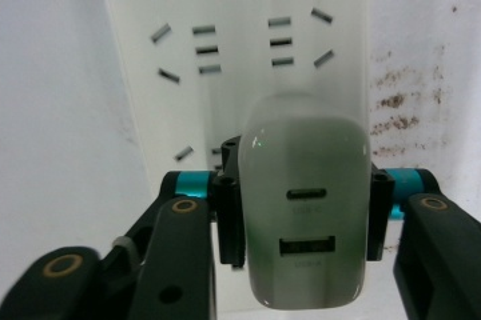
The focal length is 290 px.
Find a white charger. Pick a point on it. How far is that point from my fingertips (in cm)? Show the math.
Where the fingertips would meet: at (285, 176), depth ≈ 11.2 cm
White charger: at (305, 164), depth ≈ 6.8 cm
Forward = object depth - fingertip depth = 6.8 - 11.2 = -4.4 cm
Right of the fingertips ≈ 0.1 cm
Down from the fingertips ≈ -0.5 cm
Distance = √(forward² + right² + down²) = √((-4.4)² + 0.1² + (-0.5)²) = 4.4 cm
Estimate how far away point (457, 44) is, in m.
0.127
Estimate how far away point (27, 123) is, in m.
0.132
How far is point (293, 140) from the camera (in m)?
0.067
